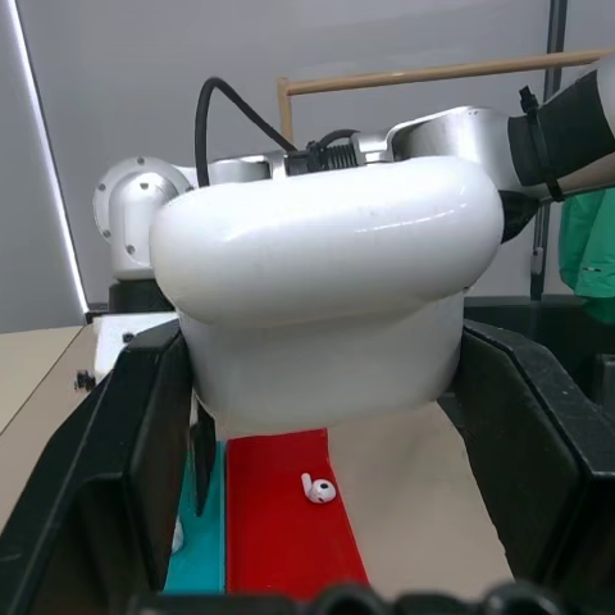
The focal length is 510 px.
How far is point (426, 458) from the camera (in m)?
0.351
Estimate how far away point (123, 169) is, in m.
0.309
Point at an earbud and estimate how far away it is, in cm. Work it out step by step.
Pixel: (320, 492)
Edges: (302, 485), (335, 496)
Size in pixels = √((335 − 302)² + (496 − 485)²) = 35 px
True size ≈ 2.2 cm
Distance = focal length × true size / size in pixels = 510 × 2.2 / 35 = 32.1 cm
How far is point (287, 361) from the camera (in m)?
0.087
